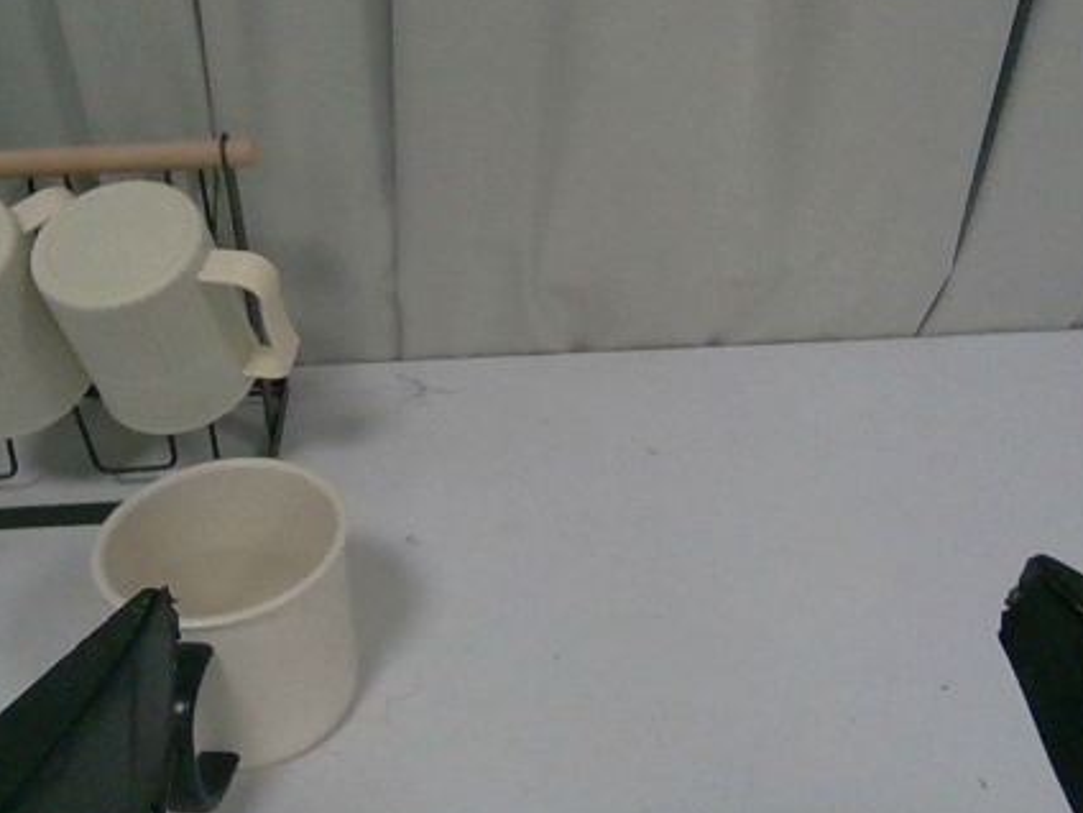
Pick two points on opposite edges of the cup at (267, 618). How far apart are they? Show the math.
Actual span ~ 11.8 cm
Endpoints: (173, 473), (335, 724)
Span in the image = sqrt((335 - 173)**2 + (724 - 473)**2) = 299 px
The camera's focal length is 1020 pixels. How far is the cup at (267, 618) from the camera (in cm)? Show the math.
Depth = focal length * actual span / span in the image = 1020 * 11.8 / 299 = 40.3 cm
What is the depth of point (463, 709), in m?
0.415
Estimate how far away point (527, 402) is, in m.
0.609
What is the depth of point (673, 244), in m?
0.598
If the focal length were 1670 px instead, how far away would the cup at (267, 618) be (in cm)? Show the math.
Depth = focal length * actual span / span in the image = 1670 * 11.8 / 299 = 65.9 cm
